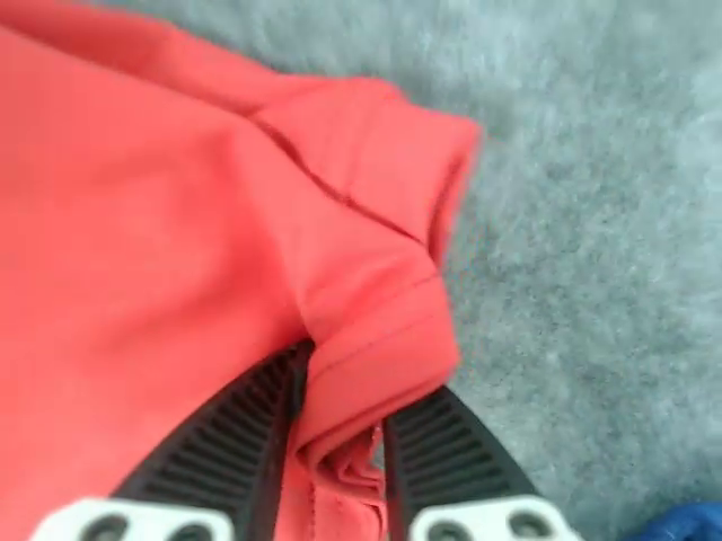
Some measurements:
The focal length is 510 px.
Prompt: Do you think the point at (285, 373) or the point at (522, 241) is closer to the camera?
Response: The point at (285, 373)

Prompt: How far back from the lens is the point at (137, 349) (cm)?
Response: Around 11.7 cm

Prompt: How far back from the lens is the point at (316, 479) (cm)?
Response: Around 12.1 cm

Prompt: How far are the point at (99, 30) and the point at (137, 349) from each other (cm)?
Response: Around 6.9 cm

Prompt: Please tell me the depth of the point at (99, 30) as seen from the camera. [cm]
Response: Around 10.5 cm

Prompt: Measure the straight-line distance from the point at (522, 241) to the point at (285, 373). [cm]
Response: Around 7.0 cm

